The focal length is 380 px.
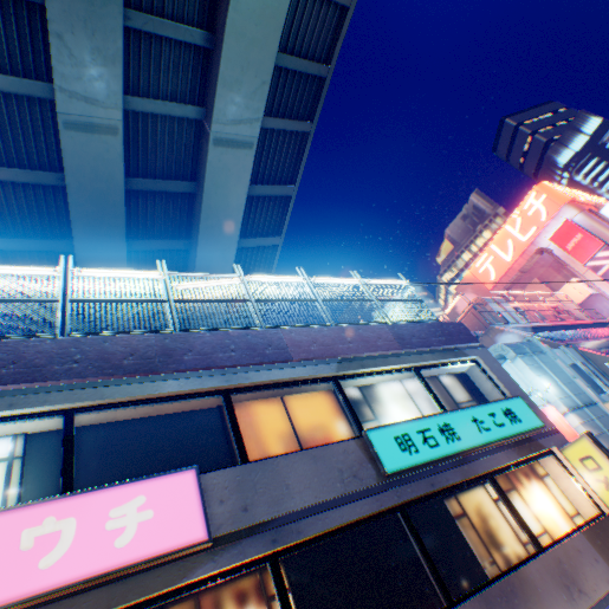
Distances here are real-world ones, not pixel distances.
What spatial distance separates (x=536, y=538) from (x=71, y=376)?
9606 millimetres

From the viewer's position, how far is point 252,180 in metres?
19.4

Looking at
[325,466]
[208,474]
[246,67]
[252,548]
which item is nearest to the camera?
[252,548]

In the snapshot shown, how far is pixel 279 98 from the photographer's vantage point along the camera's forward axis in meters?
17.2

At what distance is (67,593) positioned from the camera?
15.6 feet

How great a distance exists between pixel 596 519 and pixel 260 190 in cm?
1784

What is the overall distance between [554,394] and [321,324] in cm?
1020

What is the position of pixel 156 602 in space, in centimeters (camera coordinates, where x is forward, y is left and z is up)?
(515, 196, -392)

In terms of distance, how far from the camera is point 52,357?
6791 mm

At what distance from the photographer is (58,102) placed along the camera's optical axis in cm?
1269

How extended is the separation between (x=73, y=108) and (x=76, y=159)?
75.3 inches

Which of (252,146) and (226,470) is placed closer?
(226,470)

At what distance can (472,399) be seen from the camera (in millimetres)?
11384

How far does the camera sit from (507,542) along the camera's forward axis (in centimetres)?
833

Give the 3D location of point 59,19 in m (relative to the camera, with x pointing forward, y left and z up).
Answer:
(11.20, 7.61, 8.86)

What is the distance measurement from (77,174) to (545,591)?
18.4 m

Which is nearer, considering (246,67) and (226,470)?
(226,470)

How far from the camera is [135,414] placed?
24.0 feet

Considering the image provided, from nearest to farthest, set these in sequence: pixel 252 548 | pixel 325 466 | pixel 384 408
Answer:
pixel 252 548
pixel 325 466
pixel 384 408

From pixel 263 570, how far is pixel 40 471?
12.8ft

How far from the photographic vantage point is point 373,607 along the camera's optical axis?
21.4 feet

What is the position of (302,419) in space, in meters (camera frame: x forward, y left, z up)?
(8.64, 0.06, -2.56)

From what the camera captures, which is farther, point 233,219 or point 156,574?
point 233,219
